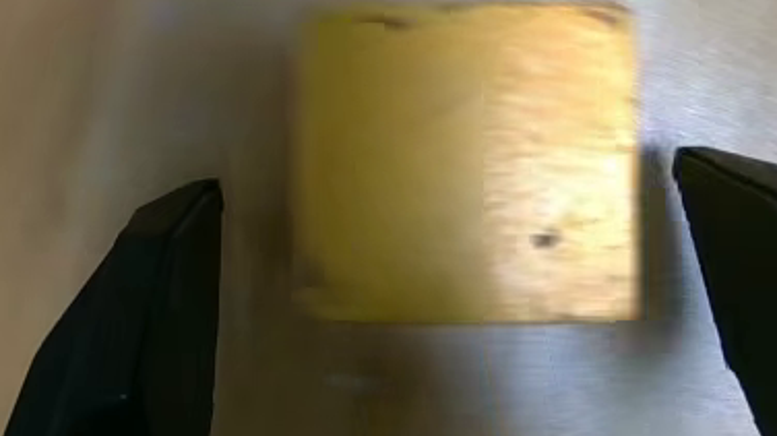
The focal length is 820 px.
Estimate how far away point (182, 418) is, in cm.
9.1
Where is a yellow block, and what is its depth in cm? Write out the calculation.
Location: (463, 195)
Edges: (298, 164), (635, 164)
Size in pixels = 635 - 298 = 337 px
True size ≈ 4.2 cm
Distance = focal length × true size / size in pixels = 820 × 4.2 / 337 = 10.2 cm
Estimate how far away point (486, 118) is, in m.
0.101
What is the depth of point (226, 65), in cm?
13.6
